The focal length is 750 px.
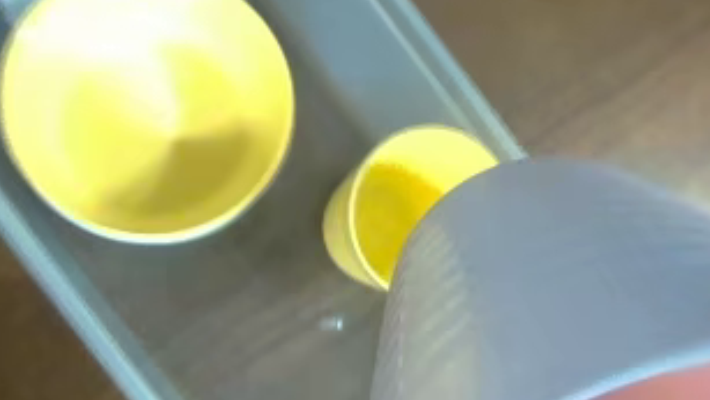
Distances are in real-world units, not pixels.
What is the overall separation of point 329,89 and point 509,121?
0.108m

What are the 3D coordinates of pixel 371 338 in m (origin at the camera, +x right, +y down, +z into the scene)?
(0.009, 0.073, 0.399)

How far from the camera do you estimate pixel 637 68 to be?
1.527 ft

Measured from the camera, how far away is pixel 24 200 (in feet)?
1.199

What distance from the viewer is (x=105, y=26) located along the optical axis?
13.03 inches

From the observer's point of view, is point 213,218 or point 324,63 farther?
point 324,63

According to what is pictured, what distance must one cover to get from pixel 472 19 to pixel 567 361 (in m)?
0.393

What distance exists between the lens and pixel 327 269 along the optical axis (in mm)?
398

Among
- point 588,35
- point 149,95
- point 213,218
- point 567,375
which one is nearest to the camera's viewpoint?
point 567,375

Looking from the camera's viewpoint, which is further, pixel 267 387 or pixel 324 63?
pixel 324 63

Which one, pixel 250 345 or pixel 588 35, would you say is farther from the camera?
pixel 588 35

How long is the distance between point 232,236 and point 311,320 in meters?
0.059

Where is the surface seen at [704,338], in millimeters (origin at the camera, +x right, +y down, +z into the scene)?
(33, 13, 70)

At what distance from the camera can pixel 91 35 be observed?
0.328 metres

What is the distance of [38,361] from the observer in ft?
1.178

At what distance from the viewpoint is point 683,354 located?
7.0cm

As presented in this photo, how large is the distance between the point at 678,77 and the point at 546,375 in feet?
1.481

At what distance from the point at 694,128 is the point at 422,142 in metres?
0.238

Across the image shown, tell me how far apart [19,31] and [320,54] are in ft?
0.513

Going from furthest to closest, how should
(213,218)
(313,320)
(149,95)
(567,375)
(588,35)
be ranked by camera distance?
(588,35) > (313,320) > (149,95) > (213,218) > (567,375)

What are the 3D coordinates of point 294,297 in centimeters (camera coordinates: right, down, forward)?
(-3.1, 5.0, 39.2)

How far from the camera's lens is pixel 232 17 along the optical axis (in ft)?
1.120

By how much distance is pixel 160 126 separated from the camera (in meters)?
0.366
